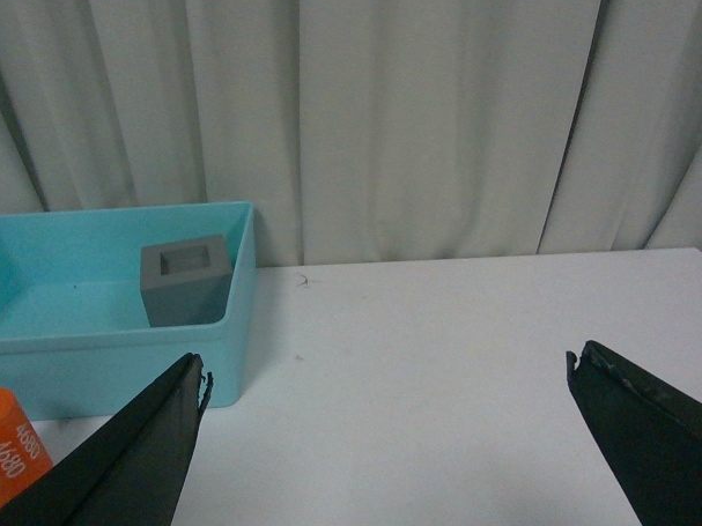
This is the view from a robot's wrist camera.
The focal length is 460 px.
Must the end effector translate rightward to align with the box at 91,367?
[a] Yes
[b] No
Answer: [b]
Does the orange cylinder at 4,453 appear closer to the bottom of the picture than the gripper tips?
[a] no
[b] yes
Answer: [b]
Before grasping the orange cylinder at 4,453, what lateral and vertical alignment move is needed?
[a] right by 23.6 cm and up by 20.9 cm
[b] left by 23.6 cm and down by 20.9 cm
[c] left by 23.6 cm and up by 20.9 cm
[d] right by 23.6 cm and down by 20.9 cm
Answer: [b]
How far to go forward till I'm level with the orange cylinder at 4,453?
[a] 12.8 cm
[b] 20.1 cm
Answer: [a]
